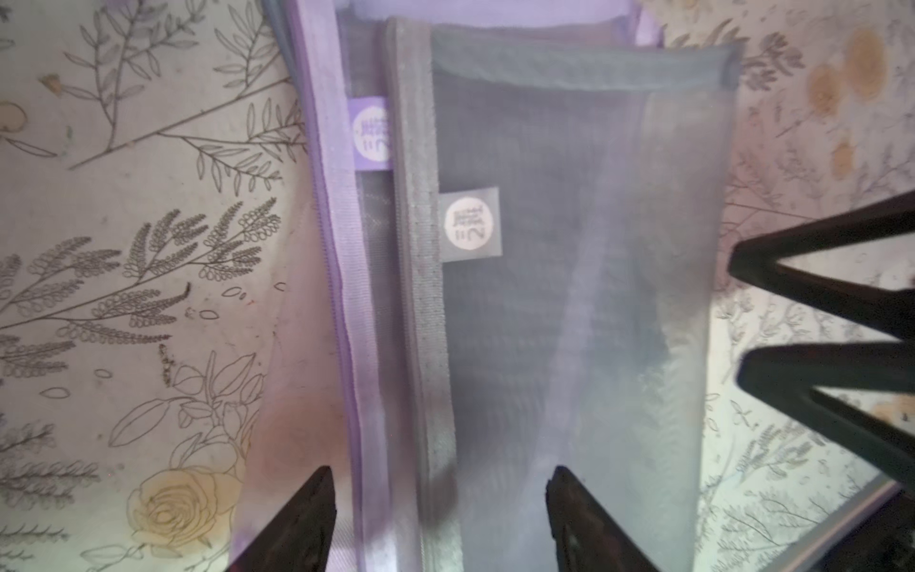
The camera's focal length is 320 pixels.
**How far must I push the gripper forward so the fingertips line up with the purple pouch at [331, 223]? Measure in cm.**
Counting only the direction the gripper points, the purple pouch at [331, 223] is ahead of the jaw tips by 3.7 centimeters.

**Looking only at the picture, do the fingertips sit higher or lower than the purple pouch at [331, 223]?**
In the picture, the fingertips appear lower than the purple pouch at [331, 223].

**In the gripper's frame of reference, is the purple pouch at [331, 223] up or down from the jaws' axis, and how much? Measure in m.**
The up/down move of the end effector in its own frame that lines it up with the purple pouch at [331, 223] is 0.062 meters up.

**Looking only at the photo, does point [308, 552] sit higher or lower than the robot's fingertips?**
In the photo, point [308, 552] appears lower than the robot's fingertips.

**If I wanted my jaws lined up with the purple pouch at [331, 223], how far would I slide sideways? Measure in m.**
For the fingers to line up with the purple pouch at [331, 223], the hand should shift 0.036 meters to the left.

